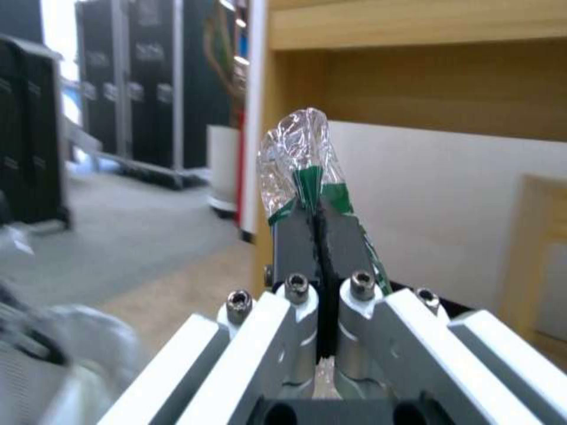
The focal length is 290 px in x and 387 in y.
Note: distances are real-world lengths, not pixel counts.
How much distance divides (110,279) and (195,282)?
0.373m

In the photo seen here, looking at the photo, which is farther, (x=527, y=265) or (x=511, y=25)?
(x=527, y=265)

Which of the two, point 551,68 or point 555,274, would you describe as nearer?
point 551,68

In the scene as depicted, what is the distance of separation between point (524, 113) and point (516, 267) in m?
0.318

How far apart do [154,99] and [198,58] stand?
48.6 cm

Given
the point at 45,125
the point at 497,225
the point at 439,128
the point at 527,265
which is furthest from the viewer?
the point at 45,125

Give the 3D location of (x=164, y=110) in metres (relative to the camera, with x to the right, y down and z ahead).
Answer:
(-1.028, -0.672, 2.526)

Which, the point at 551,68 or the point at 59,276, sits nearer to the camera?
the point at 551,68

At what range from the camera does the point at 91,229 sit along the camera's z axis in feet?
5.889

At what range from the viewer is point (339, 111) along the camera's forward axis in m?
1.060

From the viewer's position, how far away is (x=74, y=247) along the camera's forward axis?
1.530m

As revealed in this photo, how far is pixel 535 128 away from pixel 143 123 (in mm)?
2802

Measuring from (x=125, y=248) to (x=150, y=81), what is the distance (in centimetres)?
147.3

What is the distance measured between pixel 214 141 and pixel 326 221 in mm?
1950

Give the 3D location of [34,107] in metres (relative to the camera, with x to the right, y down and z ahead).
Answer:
(-1.217, -0.389, 1.411)

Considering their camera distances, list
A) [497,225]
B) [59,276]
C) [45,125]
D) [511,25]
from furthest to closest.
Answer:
[45,125], [59,276], [497,225], [511,25]

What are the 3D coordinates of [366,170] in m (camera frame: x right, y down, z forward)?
(0.387, -0.141, 1.291)

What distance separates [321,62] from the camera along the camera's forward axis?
3.350 feet

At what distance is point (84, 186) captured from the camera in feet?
8.945

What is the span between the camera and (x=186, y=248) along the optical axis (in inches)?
64.49

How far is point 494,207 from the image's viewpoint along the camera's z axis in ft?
3.442

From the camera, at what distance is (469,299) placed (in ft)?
3.673

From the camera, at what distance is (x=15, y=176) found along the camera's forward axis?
4.566ft
